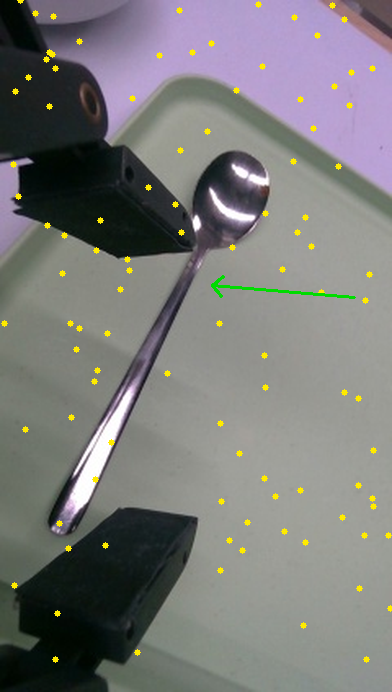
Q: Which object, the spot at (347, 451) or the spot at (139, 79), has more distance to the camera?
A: the spot at (139, 79)
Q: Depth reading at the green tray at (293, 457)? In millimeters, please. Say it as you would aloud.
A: one hundred forty-nine millimetres
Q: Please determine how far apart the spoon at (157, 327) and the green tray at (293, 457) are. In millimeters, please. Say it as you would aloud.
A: eighty millimetres
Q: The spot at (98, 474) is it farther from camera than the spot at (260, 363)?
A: no
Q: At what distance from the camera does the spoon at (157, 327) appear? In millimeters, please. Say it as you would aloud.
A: one hundred fifty millimetres
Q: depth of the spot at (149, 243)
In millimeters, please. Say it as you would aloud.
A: ninety-four millimetres
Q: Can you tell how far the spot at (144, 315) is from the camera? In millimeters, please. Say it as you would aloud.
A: one hundred fifty millimetres
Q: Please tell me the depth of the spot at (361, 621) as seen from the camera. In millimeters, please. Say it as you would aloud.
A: one hundred thirty-five millimetres
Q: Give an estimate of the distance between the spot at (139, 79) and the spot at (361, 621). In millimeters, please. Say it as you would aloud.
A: two hundred eighty-four millimetres
